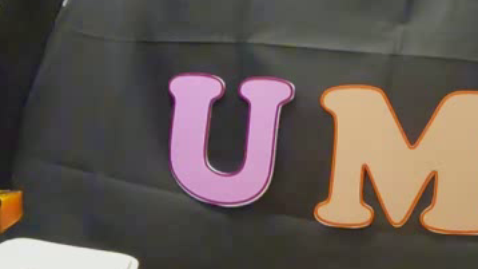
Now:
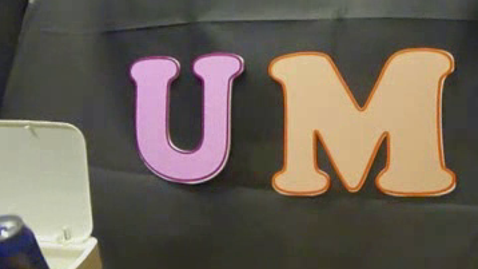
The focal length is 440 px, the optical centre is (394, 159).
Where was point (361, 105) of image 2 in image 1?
[412, 142]
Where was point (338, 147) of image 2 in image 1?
[385, 183]
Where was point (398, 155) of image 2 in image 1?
[444, 194]
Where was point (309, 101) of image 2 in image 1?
[359, 134]
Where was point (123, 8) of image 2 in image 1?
[165, 19]
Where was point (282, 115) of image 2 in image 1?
[331, 146]
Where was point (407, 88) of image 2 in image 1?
[459, 130]
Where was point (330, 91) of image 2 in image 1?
[382, 126]
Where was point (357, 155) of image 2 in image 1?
[404, 192]
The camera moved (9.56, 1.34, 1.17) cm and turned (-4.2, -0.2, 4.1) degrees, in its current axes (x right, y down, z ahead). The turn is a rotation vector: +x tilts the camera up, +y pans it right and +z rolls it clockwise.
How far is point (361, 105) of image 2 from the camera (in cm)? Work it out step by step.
Same point in image 1: (412, 142)
Lens distortion: too large to triangulate
Depth by eye ≈ 83.8 cm
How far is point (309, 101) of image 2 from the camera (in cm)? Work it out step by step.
Same point in image 1: (359, 134)
Lens distortion: too large to triangulate
Depth by eye ≈ 85.2 cm
